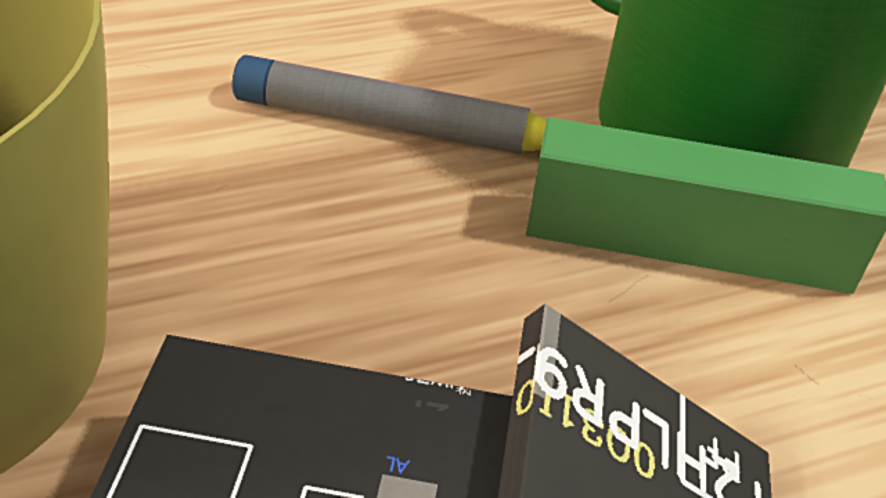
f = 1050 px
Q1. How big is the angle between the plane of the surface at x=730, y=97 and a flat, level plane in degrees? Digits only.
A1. 90

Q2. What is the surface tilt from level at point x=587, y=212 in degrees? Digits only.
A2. 90

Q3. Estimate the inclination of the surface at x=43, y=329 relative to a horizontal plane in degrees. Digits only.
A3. 82

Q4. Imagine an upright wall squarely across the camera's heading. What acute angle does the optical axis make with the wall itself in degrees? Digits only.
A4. 45

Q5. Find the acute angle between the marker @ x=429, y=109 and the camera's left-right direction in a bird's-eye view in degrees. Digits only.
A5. 12

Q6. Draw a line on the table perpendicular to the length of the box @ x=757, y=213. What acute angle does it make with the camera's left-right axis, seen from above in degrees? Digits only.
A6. 84

